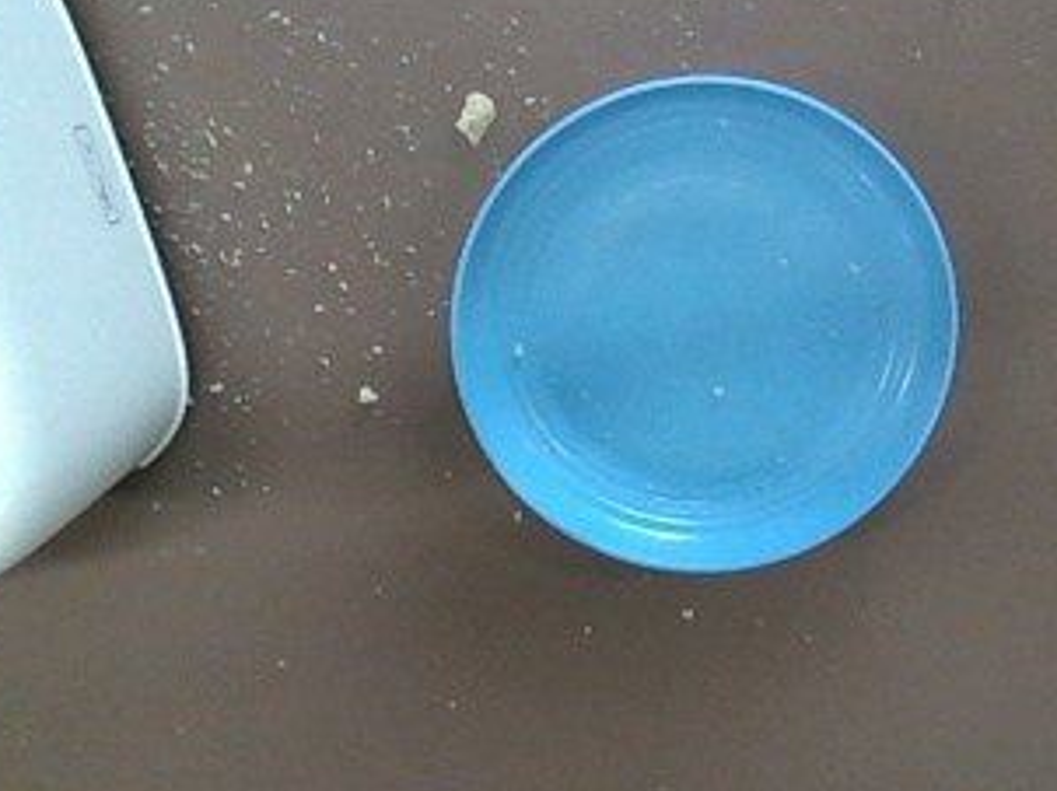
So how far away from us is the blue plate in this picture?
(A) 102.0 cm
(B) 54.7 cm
(B)
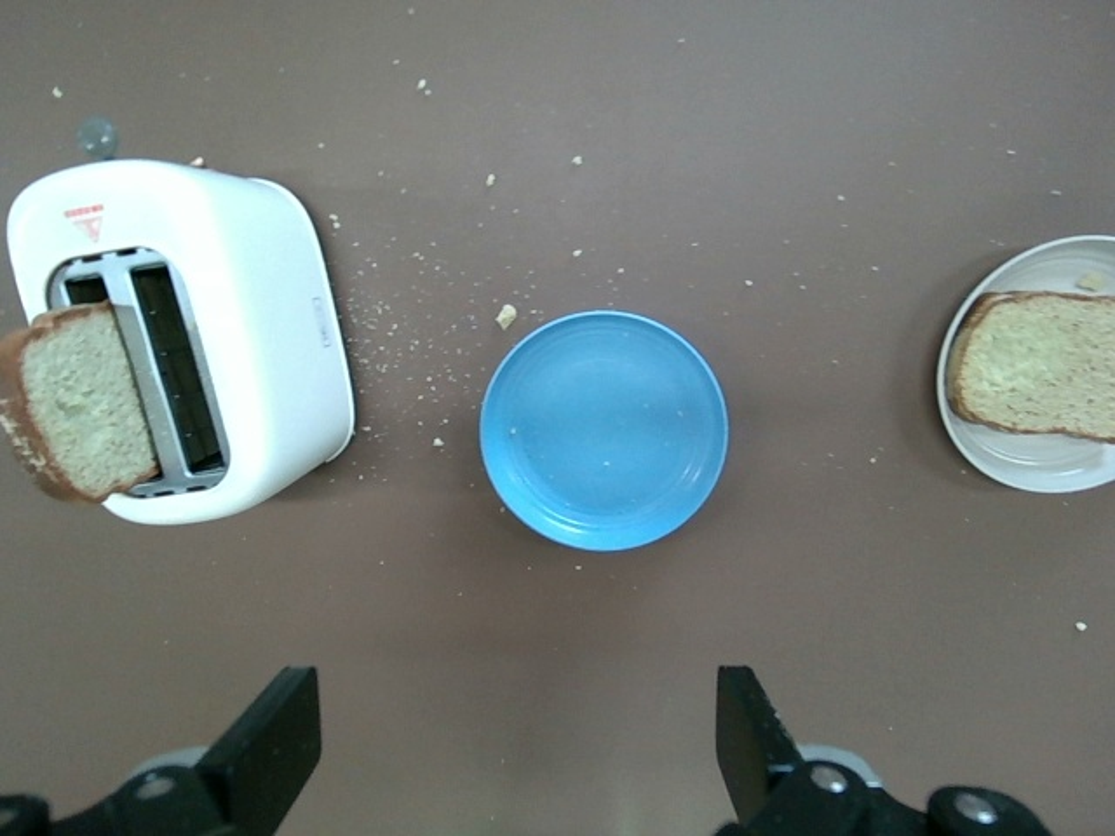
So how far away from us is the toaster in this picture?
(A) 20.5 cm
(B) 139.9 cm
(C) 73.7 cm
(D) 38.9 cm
(D)
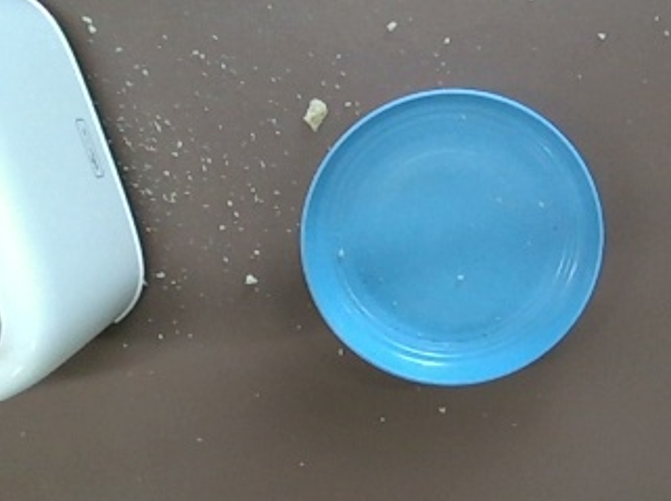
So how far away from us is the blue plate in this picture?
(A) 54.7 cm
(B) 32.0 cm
(A)
